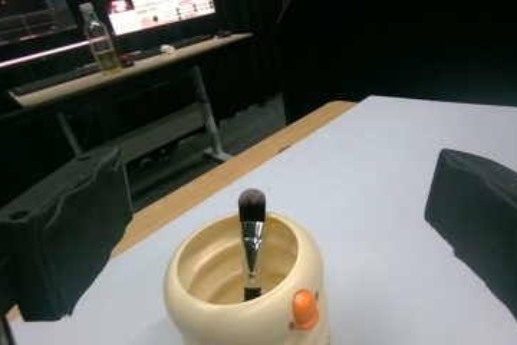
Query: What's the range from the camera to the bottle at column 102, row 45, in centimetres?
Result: That's 117.0 centimetres.
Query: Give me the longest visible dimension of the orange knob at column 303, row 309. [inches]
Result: It measures roughly 0.8 inches.
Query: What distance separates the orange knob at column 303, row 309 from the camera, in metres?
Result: 0.164 metres or so.
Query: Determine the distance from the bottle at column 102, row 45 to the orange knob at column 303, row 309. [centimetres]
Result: Around 129.7 centimetres.
